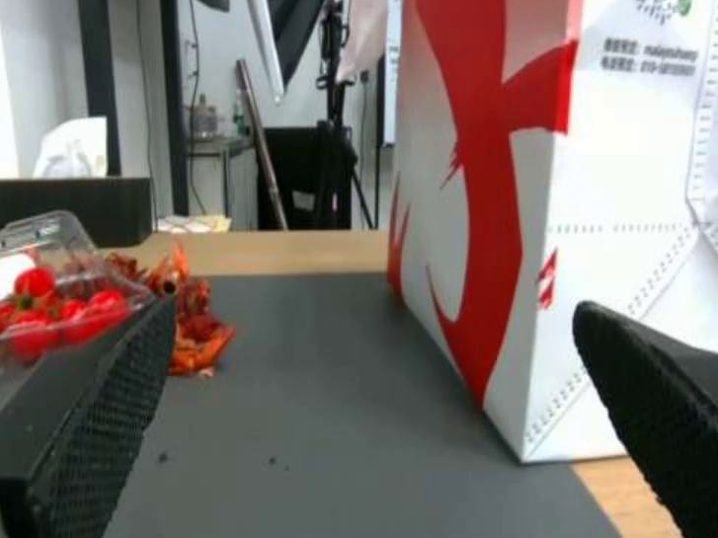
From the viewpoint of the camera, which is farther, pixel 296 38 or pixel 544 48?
pixel 296 38

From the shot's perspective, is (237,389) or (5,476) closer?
(5,476)

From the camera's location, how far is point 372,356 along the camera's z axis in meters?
0.375

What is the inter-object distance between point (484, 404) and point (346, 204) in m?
2.149

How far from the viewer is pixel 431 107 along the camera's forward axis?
0.353 m

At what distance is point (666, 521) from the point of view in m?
0.228

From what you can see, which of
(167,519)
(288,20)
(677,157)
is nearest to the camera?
(167,519)

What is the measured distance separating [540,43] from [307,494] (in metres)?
0.201

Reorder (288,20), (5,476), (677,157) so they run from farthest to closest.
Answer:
(288,20)
(677,157)
(5,476)

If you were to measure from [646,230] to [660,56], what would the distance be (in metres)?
0.063

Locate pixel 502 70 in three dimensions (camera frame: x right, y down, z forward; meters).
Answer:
(0.076, -0.080, 0.264)

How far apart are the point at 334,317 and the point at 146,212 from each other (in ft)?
1.459

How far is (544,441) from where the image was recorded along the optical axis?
0.256 meters

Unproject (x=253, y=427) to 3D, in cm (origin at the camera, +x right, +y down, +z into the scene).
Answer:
(-6.6, 7.3, 28.8)

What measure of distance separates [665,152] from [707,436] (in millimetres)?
196

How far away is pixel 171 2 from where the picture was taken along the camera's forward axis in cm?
128.1

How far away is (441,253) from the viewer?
34.7 centimetres

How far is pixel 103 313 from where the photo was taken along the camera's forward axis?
0.377 m

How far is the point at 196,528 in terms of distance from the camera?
21.5cm

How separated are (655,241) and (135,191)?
2.203 ft

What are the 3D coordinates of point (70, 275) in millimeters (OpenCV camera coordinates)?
(-278, 5, 442)

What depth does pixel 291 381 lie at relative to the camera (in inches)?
13.44

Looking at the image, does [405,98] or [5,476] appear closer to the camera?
[5,476]
